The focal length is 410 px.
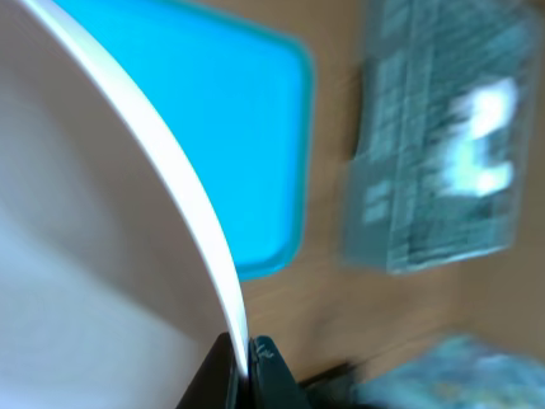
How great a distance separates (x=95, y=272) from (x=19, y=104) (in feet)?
0.15

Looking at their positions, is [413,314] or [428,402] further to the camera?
[428,402]

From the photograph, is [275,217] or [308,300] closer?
[275,217]

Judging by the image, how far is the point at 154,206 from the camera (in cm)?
9.4

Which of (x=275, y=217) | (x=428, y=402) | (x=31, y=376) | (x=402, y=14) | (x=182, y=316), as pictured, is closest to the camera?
(x=182, y=316)

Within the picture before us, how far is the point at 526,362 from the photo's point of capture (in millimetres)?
964

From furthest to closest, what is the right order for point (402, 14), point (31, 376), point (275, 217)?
1. point (402, 14)
2. point (275, 217)
3. point (31, 376)

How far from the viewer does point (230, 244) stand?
1.699 ft

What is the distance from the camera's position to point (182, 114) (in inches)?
17.56

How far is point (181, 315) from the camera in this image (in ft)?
0.34

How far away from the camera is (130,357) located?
115 mm

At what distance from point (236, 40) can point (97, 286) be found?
0.43 meters

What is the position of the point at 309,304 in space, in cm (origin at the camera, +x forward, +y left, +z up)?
(65.3, -5.7, -15.7)

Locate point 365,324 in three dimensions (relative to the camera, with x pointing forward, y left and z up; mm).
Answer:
(782, -172, -225)

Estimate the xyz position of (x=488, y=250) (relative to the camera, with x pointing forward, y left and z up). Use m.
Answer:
(0.924, -0.467, -0.101)

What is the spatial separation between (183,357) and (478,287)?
3.523ft

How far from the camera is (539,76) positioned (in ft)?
3.02

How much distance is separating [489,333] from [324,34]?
82.8 centimetres

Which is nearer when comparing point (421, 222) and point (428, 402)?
point (421, 222)

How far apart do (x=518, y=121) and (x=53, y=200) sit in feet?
3.46

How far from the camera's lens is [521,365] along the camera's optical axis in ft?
3.17

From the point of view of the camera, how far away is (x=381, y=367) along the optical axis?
848 mm

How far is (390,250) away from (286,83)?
29.0 centimetres
